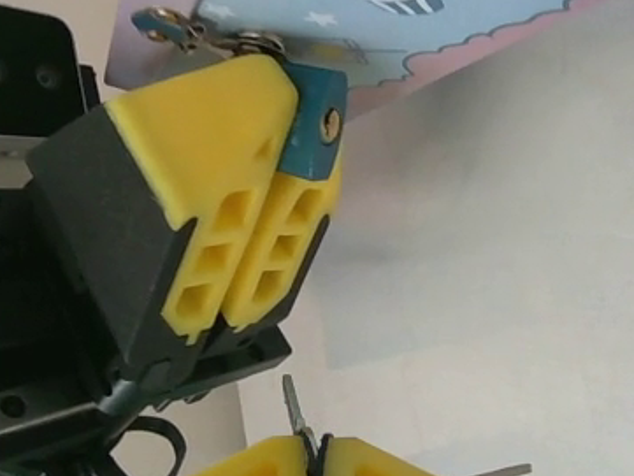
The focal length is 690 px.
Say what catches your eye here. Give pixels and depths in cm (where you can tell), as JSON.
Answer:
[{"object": "key", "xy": [297, 410]}, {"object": "padlock", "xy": [320, 125], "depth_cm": 14.9}]

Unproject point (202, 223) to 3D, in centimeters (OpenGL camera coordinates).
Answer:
(-2.4, 0.3, -14.4)

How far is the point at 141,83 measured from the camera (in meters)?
0.194

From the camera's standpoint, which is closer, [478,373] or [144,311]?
[144,311]

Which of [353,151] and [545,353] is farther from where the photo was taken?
[353,151]

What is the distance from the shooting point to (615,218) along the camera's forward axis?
0.177m

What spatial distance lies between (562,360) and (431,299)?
0.080 m

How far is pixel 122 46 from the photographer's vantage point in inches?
6.80

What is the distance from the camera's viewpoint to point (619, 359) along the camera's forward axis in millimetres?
184

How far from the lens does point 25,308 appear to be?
0.169m

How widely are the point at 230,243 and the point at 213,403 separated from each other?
0.641 m

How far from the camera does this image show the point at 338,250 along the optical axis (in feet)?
1.223

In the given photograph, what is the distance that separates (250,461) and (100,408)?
0.098 m

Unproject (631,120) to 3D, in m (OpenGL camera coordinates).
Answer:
(0.076, 0.029, -0.167)

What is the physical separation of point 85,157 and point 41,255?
38mm

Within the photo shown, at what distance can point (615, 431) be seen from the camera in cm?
18.9

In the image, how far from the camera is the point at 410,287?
11.67 inches

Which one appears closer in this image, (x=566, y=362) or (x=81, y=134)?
(x=81, y=134)
